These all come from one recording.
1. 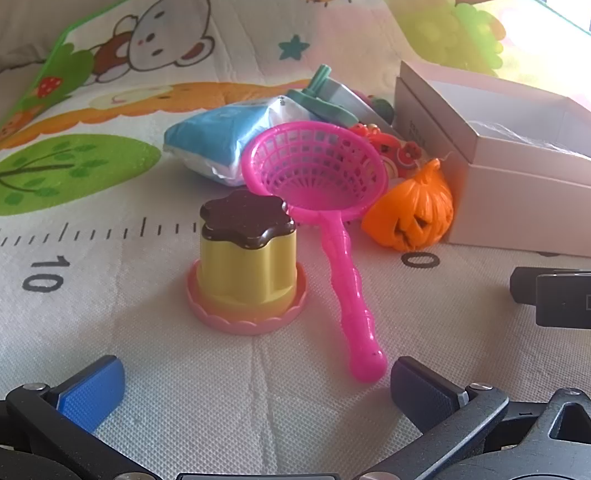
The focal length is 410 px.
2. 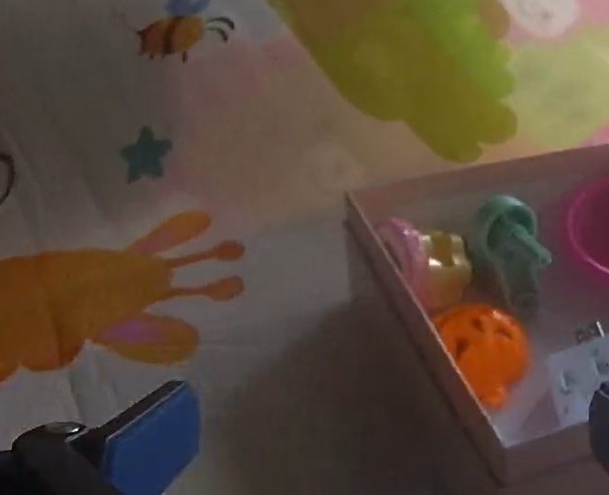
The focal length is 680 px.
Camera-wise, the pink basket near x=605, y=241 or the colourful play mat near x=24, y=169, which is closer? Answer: The pink basket.
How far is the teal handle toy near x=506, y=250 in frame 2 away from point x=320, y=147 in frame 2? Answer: ~21.4 centimetres.
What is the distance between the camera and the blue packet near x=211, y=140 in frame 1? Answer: ~24.0 centimetres.
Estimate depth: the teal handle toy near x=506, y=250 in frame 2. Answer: ~33.5 centimetres.
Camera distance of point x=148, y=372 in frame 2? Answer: ~34.5 centimetres.
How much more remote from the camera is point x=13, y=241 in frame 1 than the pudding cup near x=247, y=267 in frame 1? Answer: ~5.1 centimetres.
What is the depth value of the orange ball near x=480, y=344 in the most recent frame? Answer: ~29.2 centimetres.
